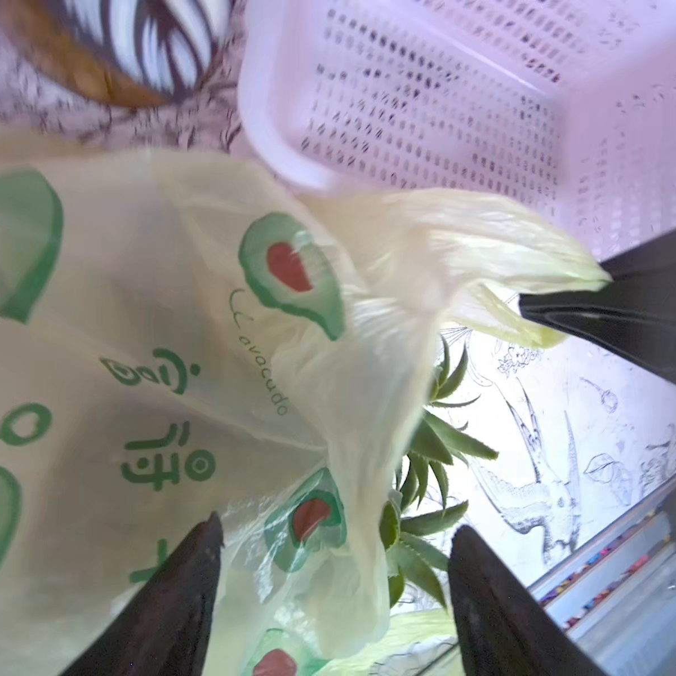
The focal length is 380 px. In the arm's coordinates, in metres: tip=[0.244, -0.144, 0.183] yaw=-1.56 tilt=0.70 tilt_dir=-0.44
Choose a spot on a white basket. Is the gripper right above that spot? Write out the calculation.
White basket: pixel (525, 99)
Going straight down, the gripper lands at: (249, 450)
Error right in the picture ~ 0.256 m
Error up in the picture ~ 0.303 m
Picture right, in the arm's axes = (cos(yaw), sin(yaw)) = (cos(-1.56), sin(-1.56)) = (0.011, -1.000)
Picture up, in the arm's axes = (-sin(yaw), cos(yaw)) = (1.000, 0.011)
Move = error right * picture right + error up * picture up = 0.256 * (0.011, -1.000) + 0.303 * (1.000, 0.011) = (0.306, -0.253) m
New position = tip + move = (0.244, -0.144) + (0.306, -0.253) = (0.550, -0.397) m
Distance to move = sqrt(0.306**2 + (-0.253)**2) = 0.397 m
Lined up (within 0.02 m)? 0.397 >= 0.02, so no
